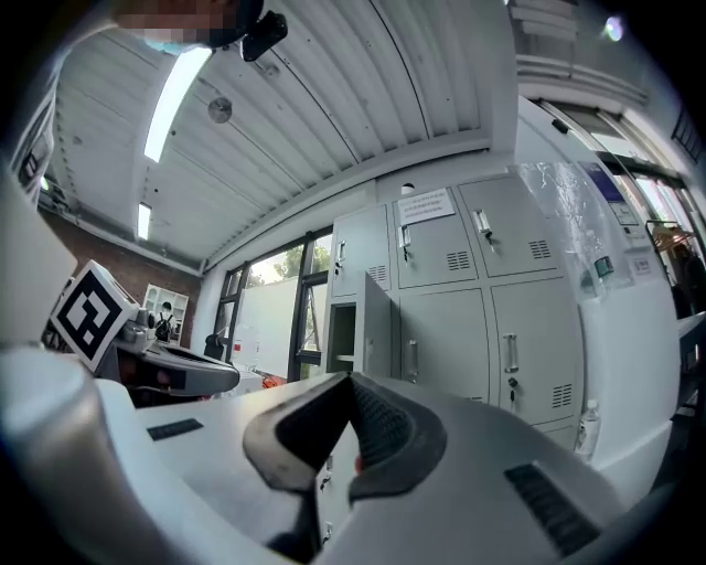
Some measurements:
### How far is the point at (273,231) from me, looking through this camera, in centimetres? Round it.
about 206 cm

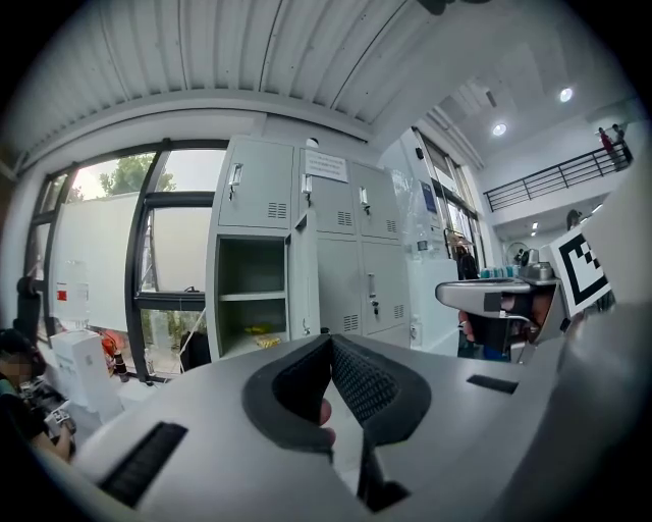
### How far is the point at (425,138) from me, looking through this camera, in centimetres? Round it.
about 301 cm

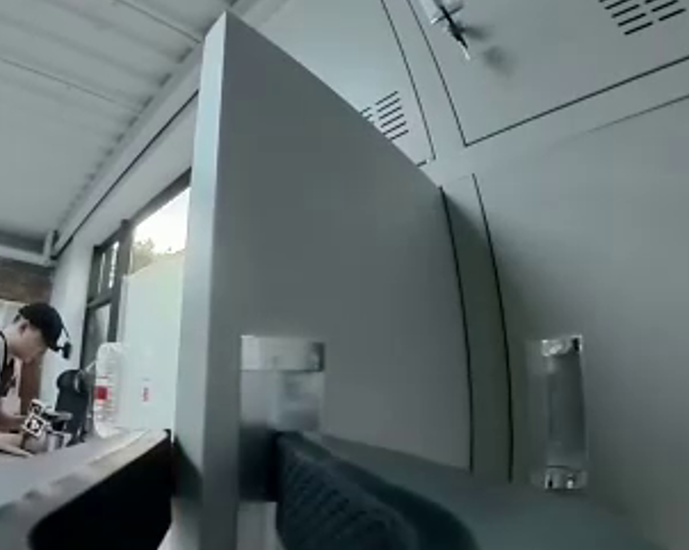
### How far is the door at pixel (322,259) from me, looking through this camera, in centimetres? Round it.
about 13 cm

